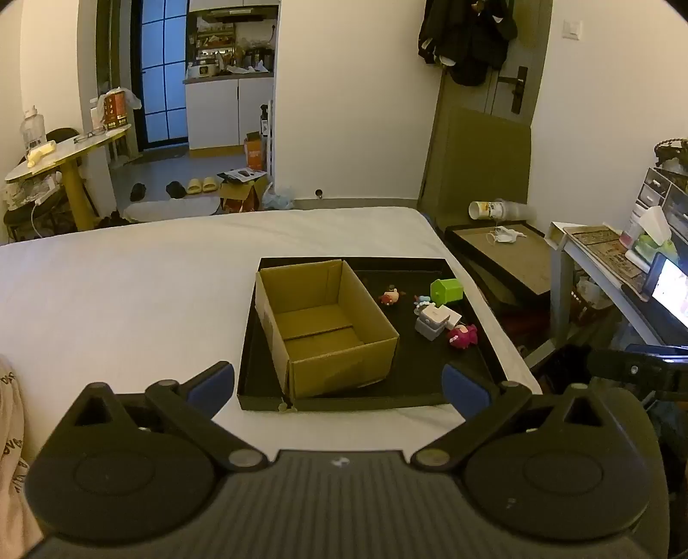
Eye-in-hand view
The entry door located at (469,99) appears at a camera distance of 129 centimetres.
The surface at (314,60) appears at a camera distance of 132 centimetres.
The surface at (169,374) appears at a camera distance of 44 centimetres.
